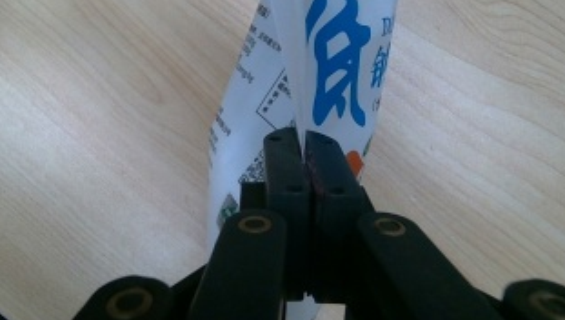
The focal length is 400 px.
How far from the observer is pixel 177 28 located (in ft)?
0.648

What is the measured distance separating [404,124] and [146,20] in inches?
5.65

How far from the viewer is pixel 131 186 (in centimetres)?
19.8

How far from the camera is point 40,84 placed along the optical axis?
0.631 ft

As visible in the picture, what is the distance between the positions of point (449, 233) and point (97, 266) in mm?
183

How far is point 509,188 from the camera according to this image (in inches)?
8.46

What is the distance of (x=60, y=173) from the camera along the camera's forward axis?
0.194 meters

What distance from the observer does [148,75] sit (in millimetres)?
197

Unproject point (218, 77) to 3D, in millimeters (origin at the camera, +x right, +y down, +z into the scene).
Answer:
(-33, -42, 200)

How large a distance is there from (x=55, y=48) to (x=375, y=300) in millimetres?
198

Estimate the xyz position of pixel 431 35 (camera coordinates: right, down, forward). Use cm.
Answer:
(7.8, -6.6, 20.9)

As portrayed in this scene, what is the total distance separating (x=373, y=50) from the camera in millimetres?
124

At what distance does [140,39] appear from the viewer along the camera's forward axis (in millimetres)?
196

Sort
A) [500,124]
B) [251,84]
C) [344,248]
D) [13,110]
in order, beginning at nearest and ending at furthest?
[344,248] < [251,84] < [13,110] < [500,124]

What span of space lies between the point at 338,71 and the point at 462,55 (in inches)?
4.91

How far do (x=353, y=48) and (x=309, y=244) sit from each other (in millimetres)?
63

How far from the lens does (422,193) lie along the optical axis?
21.1cm

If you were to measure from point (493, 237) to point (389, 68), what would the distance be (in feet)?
0.344

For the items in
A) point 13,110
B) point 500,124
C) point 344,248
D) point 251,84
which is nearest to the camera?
point 344,248

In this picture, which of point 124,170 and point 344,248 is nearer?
point 344,248

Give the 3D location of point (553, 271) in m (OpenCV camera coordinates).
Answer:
(0.144, 0.059, 0.218)

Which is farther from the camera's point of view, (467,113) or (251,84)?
(467,113)

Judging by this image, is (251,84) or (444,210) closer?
(251,84)
